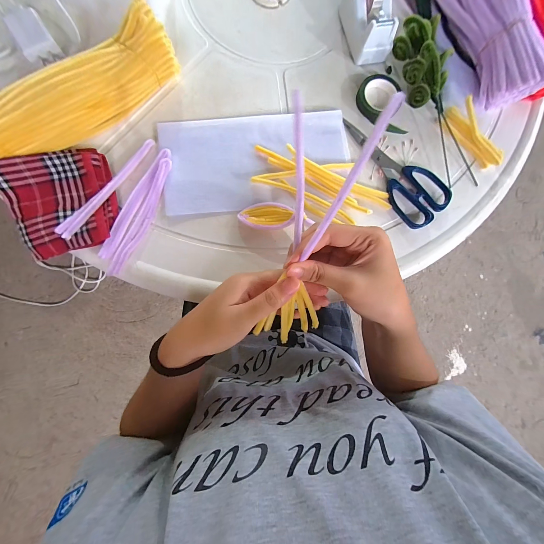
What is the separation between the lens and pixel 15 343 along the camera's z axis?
36.36 inches

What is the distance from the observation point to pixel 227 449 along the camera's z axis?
203mm

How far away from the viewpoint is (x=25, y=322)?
3.062 ft

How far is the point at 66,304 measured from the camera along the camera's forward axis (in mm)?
939

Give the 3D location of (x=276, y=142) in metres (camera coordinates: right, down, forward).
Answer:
(0.006, -0.165, 0.295)

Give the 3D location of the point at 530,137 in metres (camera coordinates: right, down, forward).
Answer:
(0.374, -0.195, 0.333)

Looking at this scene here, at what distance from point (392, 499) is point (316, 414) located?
0.269 feet

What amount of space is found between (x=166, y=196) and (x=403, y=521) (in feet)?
1.17

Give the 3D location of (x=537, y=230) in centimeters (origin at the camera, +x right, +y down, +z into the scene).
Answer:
(135.9, -21.4, 118.0)

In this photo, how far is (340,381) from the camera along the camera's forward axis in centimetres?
27.3

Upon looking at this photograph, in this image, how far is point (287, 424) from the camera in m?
0.23

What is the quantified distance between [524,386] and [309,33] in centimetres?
158.8

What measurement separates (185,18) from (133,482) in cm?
53.5

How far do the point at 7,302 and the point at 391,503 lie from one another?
1379 mm

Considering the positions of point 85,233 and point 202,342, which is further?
point 85,233

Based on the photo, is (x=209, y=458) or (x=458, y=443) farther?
(x=458, y=443)

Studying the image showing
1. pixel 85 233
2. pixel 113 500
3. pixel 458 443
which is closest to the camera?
pixel 113 500

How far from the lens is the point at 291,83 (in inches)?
12.27

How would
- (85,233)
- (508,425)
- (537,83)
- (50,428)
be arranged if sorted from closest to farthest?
(85,233) → (537,83) → (50,428) → (508,425)

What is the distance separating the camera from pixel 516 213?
1176 mm

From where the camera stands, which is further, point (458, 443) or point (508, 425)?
point (508, 425)

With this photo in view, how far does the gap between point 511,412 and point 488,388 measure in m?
0.16

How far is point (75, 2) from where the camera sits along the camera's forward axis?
0.914 feet
